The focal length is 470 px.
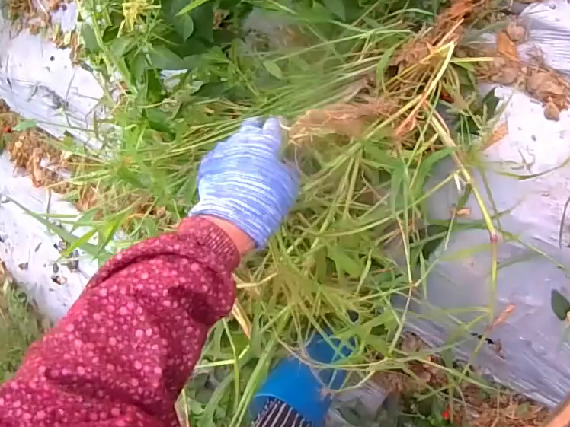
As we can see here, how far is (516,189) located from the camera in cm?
54.1

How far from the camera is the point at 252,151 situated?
388 millimetres

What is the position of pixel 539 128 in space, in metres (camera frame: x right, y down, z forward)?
(0.317, -0.108, 0.517)

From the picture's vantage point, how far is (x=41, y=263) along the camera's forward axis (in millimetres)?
1135

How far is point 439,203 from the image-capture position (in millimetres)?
588

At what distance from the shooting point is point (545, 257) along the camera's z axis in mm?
510

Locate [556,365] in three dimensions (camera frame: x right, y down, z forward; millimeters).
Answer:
(383, 220, 560)

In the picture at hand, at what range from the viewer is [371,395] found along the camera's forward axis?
745 millimetres

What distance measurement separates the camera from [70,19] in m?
0.94

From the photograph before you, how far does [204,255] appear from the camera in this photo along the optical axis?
0.34 meters

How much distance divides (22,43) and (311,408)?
44.13 inches

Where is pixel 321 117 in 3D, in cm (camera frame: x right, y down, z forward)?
(3.0, -8.0, 38.4)

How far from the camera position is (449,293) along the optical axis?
1.925ft
